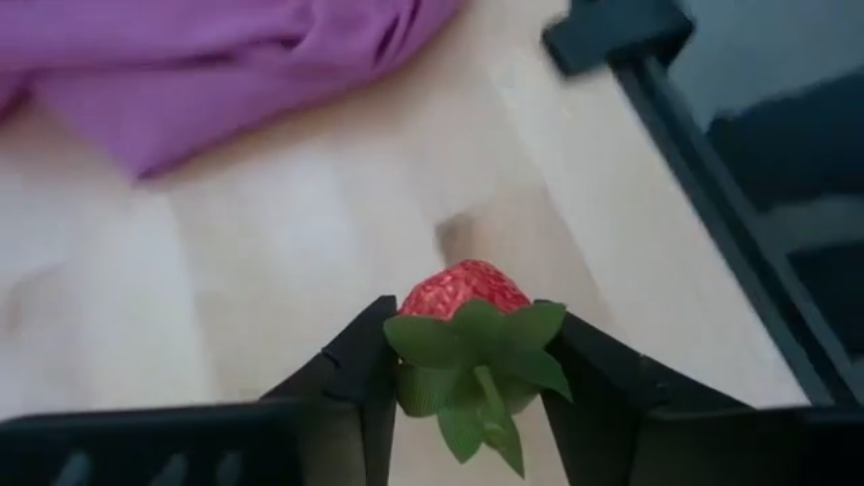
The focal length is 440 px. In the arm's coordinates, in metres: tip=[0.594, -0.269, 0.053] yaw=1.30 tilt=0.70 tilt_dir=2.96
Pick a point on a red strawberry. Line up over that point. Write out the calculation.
Red strawberry: at (473, 278)
Going straight down, the gripper lands at: (475, 323)
Gap right in the picture ≈ -0.001 m
Gap up in the picture ≈ 0.007 m
Picture right, in the arm's axes = (cos(yaw), sin(yaw)) = (cos(1.30), sin(1.30)) = (0.267, 0.964)
Picture up, in the arm's axes = (-sin(yaw), cos(yaw)) = (-0.964, 0.267)
Move = gap right × picture right + gap up × picture up = -0.001 × (0.267, 0.964) + 0.007 × (-0.964, 0.267) = (-0.007, 0.001) m
Goal = tip + move = (0.594, -0.269) + (-0.007, 0.001) = (0.587, -0.268) m
Length of the move = √((-0.007)² + 0.001²) = 0.007 m
Already lined up (within 0.02 m)? 0.007 < 0.02, so yes
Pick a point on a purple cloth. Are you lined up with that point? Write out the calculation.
Purple cloth: at (164, 73)
Going straight down, the gripper lands at: (475, 323)
Gap right in the picture ≈ -0.117 m
Gap up in the picture ≈ 0.101 m
Picture right, in the arm's axes = (cos(yaw), sin(yaw)) = (cos(1.30), sin(1.30)) = (0.267, 0.964)
Picture up, in the arm's axes = (-sin(yaw), cos(yaw)) = (-0.964, 0.267)
Move = gap right × picture right + gap up × picture up = -0.117 × (0.267, 0.964) + 0.101 × (-0.964, 0.267) = (-0.129, -0.086) m
Goal = tip + move = (0.594, -0.269) + (-0.129, -0.086) = (0.465, -0.355) m
Length of the move = √((-0.129)² + (-0.086)²) = 0.155 m
Lined up (within 0.02 m)? 0.155 ≥ 0.02, so no
